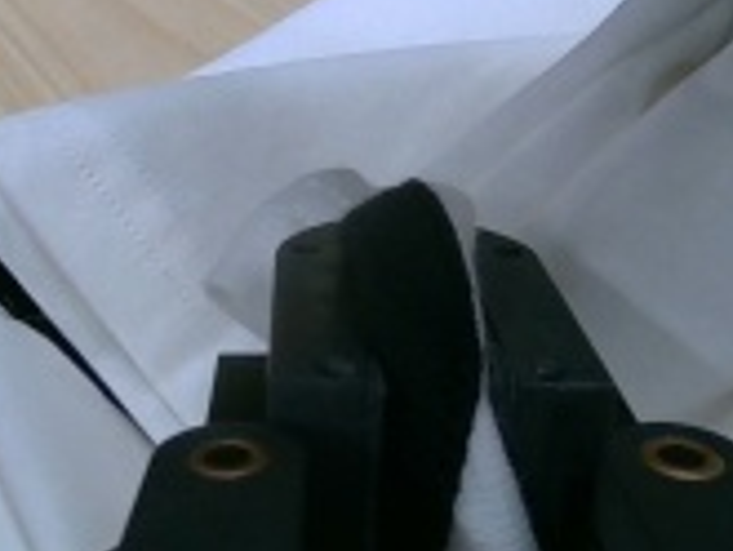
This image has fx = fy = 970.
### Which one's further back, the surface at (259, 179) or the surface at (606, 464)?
surface at (259, 179)

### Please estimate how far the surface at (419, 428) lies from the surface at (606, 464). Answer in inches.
0.6

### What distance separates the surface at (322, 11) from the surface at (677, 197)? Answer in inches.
4.7

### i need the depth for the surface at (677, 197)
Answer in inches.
4.6

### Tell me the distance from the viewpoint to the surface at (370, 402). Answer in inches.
3.1

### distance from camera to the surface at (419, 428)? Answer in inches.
3.3

